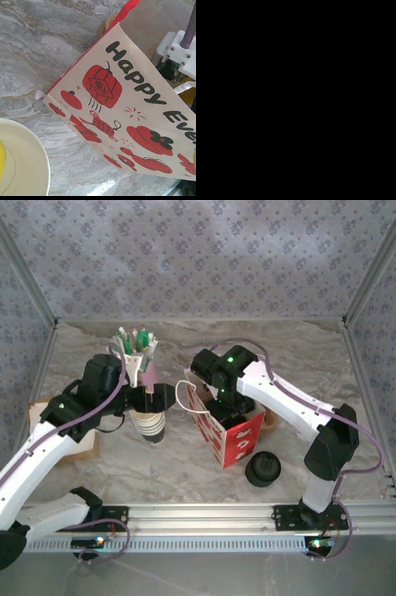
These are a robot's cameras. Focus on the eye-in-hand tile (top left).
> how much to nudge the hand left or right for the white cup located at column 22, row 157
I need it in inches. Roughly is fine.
Looks like 3 in left.
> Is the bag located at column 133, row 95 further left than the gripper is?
no
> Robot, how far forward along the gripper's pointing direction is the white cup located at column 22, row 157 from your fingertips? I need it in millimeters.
72 mm along the approach axis.
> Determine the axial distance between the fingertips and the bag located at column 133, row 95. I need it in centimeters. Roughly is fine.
Around 8 cm forward.
